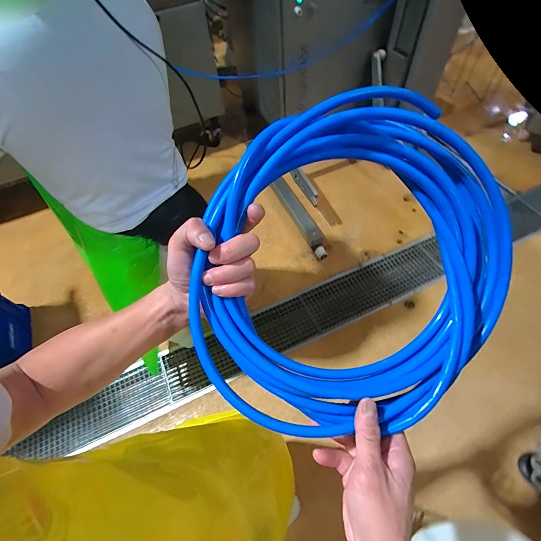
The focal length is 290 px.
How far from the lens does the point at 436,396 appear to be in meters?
0.322

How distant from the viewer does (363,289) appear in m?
1.741

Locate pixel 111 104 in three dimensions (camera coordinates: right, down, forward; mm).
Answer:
(-334, -348, 618)

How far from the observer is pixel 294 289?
176.9cm

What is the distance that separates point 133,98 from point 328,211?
5.148 ft

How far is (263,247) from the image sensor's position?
1848 millimetres

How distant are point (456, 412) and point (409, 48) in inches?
79.31

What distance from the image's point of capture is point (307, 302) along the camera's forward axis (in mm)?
1690

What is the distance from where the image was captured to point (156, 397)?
1.531m

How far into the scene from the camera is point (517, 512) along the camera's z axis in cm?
113.1

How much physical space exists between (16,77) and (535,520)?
197.4cm

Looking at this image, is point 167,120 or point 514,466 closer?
point 167,120

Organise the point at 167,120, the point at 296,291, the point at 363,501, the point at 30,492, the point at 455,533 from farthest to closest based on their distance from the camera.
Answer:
1. the point at 296,291
2. the point at 167,120
3. the point at 455,533
4. the point at 363,501
5. the point at 30,492

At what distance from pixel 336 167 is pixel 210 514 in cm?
238.6

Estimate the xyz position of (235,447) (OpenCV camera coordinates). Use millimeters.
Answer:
(-71, 360, 598)

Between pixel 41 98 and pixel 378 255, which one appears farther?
pixel 378 255

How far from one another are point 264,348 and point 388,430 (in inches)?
6.43

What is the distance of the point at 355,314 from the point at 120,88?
145.4 cm

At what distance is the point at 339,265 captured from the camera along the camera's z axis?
71.58 inches

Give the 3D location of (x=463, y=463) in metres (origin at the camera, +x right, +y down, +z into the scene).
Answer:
(0.809, 0.809, 1.236)

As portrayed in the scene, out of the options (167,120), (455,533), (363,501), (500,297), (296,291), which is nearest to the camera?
(363,501)

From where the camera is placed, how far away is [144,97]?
0.656 metres
